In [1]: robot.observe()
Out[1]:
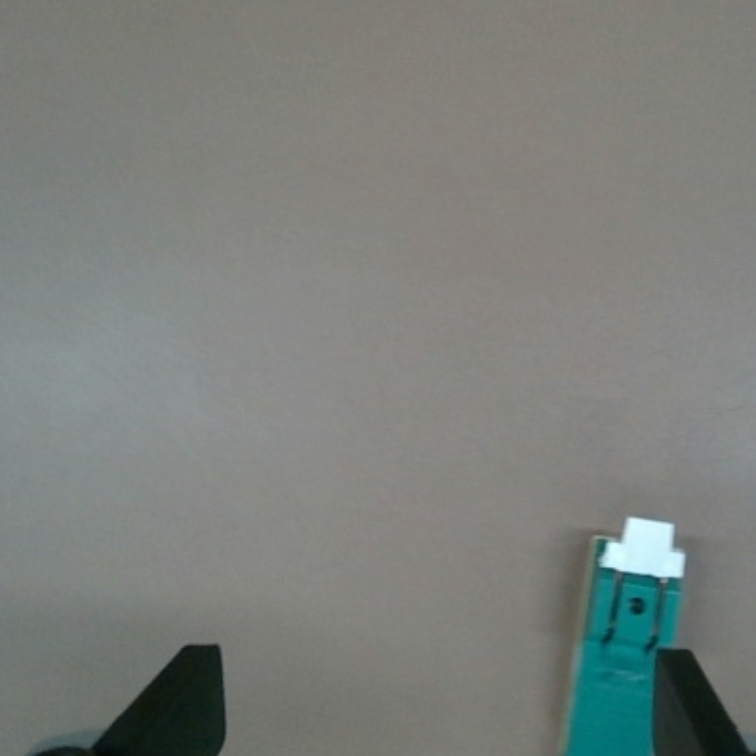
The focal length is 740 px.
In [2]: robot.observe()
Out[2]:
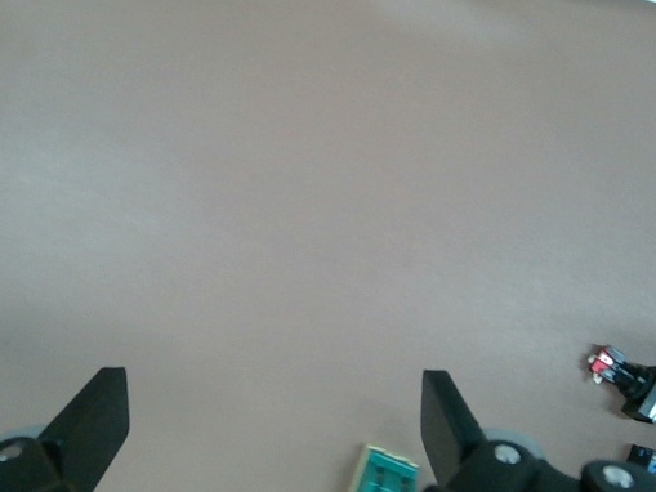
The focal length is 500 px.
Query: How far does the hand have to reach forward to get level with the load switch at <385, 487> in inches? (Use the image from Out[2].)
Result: 8.6
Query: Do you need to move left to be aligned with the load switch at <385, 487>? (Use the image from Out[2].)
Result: No.
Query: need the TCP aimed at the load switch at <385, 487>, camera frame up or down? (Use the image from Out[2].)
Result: down
